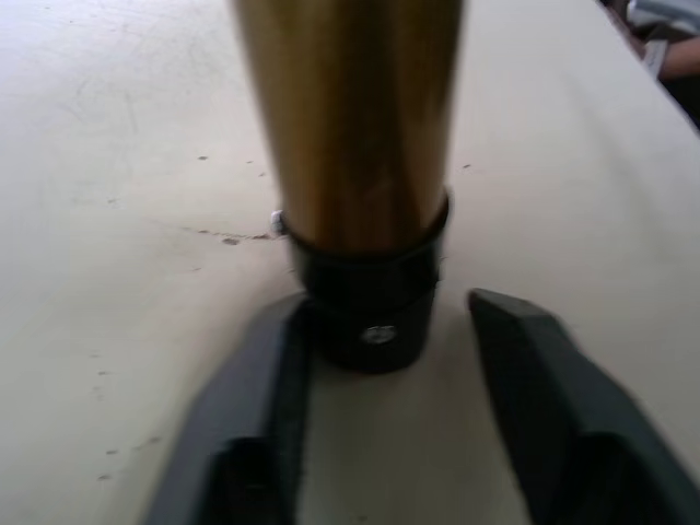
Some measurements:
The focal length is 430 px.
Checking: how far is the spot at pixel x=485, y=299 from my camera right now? Approximately 8.6 cm.
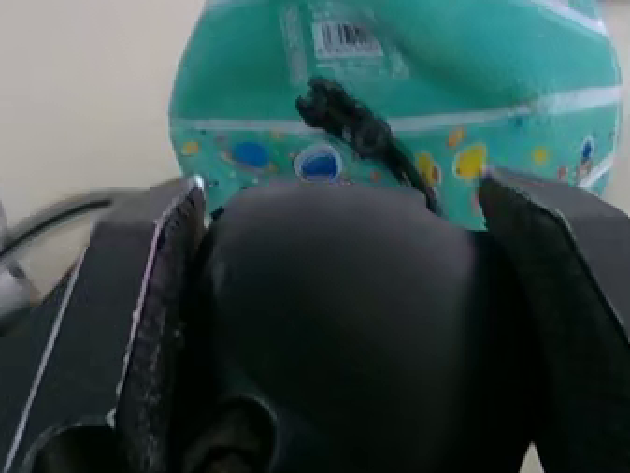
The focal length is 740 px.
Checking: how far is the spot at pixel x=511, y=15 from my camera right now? Approximately 22.5 cm.
